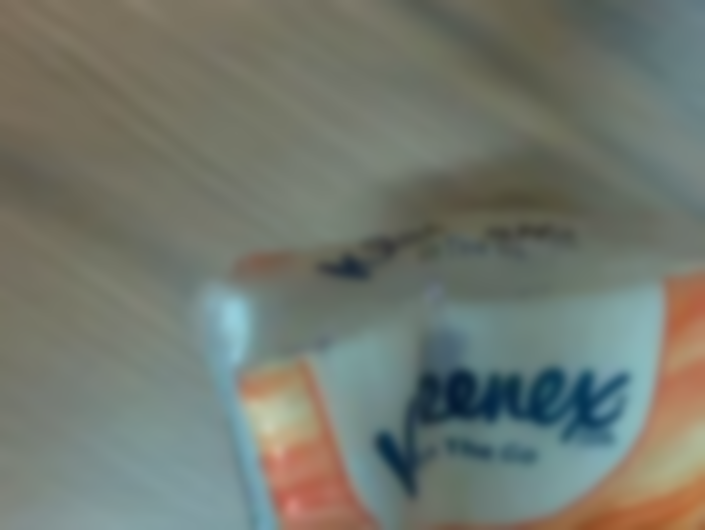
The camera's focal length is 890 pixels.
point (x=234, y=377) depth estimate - 8.9 cm
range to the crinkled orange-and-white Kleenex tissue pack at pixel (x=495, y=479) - 9.5 cm
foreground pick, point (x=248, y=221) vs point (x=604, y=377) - point (x=604, y=377)
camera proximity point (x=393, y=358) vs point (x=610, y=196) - point (x=393, y=358)
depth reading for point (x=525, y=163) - 15.0 cm
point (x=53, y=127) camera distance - 16.4 cm
